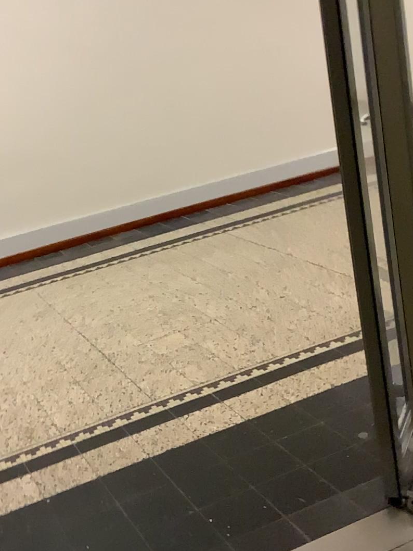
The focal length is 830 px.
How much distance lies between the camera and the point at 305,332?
387cm

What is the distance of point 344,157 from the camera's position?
2216 mm

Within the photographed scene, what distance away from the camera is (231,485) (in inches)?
109

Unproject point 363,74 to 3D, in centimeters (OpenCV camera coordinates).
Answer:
(39, -50, 207)

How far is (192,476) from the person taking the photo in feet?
9.35

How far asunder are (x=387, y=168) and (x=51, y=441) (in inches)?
71.2

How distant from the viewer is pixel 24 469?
3095mm

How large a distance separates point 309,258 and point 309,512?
242 centimetres

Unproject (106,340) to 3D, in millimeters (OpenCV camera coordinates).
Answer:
(-502, 325, 4174)

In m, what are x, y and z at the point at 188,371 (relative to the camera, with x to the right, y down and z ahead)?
(-0.08, 0.42, 3.67)

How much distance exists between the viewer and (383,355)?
252 cm

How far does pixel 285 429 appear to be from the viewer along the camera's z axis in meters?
3.05

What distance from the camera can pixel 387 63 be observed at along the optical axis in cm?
205

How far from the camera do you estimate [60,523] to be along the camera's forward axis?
8.91 feet
